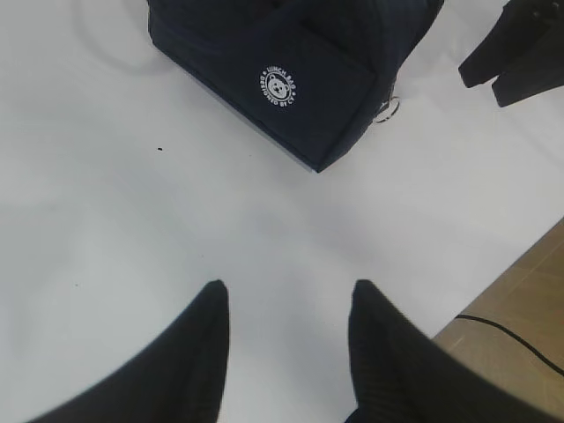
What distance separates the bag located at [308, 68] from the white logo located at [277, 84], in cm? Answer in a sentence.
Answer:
Measured point to point, the bag located at [308, 68] and the white logo located at [277, 84] are 3.7 cm apart.
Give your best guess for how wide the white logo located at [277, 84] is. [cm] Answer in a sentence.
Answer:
The white logo located at [277, 84] has a width of 3.4 cm.
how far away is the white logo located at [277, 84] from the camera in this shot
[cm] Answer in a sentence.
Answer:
The white logo located at [277, 84] appears at a camera distance of 34.2 cm.
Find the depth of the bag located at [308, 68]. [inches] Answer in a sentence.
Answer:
From the lens, the bag located at [308, 68] is about 12.4 in away.
